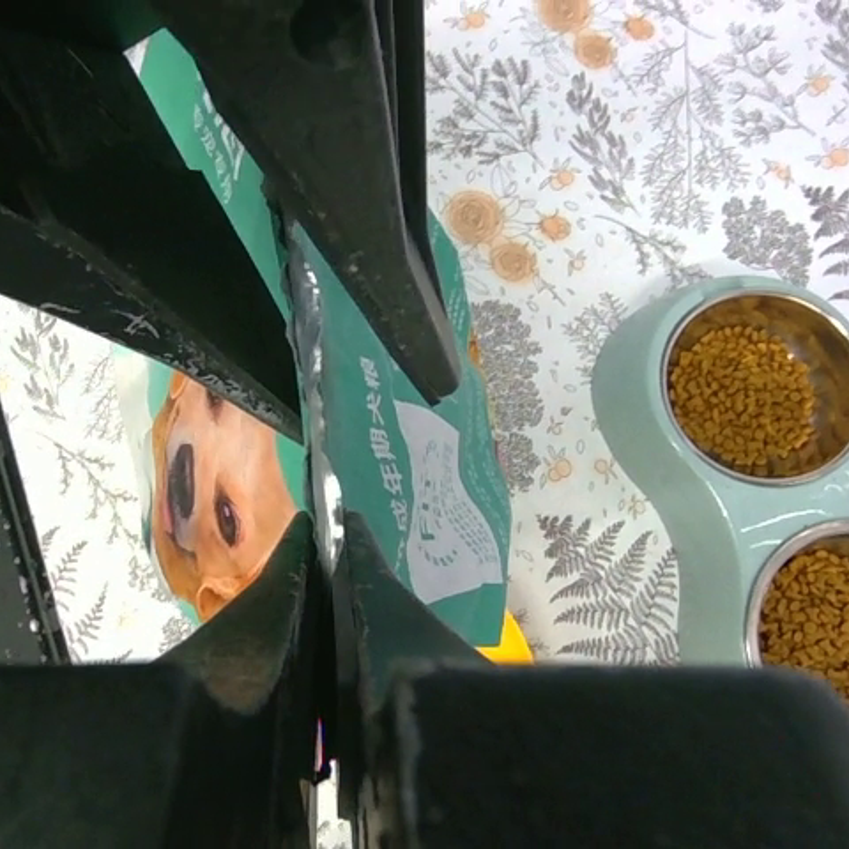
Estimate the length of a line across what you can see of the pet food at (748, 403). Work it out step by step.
Physical size ≈ 8.8 cm
Endpoints: (700, 339), (788, 457)
Size in the image = √((788 - 700)² + (457 - 339)²) = 147 px
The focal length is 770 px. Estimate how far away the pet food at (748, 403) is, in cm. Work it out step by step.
Distance from the camera = focal length · physical size / size in the image = 770 · 8.8 / 147 = 46.1 cm
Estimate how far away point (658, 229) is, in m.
0.518
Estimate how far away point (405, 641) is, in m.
0.084
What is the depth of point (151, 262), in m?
0.110
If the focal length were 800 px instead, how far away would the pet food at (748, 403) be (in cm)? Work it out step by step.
Distance from the camera = focal length · physical size / size in the image = 800 · 8.8 / 147 = 47.9 cm
